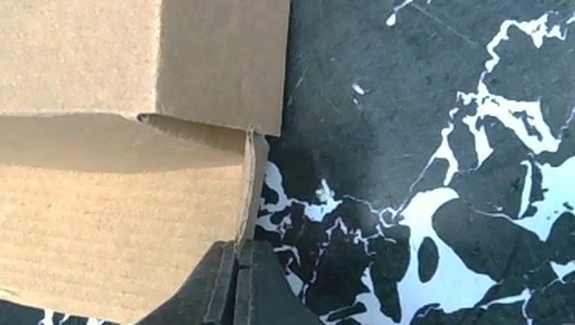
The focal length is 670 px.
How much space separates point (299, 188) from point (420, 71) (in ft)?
0.132

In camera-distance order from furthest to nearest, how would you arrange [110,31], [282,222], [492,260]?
[282,222], [492,260], [110,31]

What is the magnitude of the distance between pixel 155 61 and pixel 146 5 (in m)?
0.011

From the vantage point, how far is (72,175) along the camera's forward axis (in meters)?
0.183

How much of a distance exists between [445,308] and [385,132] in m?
0.043

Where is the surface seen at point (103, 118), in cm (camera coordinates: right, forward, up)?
(-3.6, 13.0, 0.9)

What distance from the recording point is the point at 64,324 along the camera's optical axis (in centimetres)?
19.8

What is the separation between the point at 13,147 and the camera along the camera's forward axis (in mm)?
167

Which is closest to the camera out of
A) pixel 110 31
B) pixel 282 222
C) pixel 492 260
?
pixel 110 31

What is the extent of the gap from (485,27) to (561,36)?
1.6cm

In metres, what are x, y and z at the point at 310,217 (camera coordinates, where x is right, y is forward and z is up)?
(0.006, 0.165, -0.014)

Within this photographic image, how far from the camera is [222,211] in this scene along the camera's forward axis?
16.4 cm

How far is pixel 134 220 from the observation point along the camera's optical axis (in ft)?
0.572

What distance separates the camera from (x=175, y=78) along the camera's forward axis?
0.128 meters

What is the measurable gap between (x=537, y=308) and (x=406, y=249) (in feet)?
0.100

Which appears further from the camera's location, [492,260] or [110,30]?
[492,260]

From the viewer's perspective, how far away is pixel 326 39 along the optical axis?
16.5cm

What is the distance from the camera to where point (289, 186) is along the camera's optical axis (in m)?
0.168

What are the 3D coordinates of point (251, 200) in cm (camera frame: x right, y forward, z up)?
(-0.9, 16.3, -0.9)

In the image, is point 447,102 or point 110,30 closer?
point 110,30

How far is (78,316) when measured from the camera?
18.0 cm

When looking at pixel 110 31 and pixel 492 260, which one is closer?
pixel 110 31

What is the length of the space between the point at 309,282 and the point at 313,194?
22mm
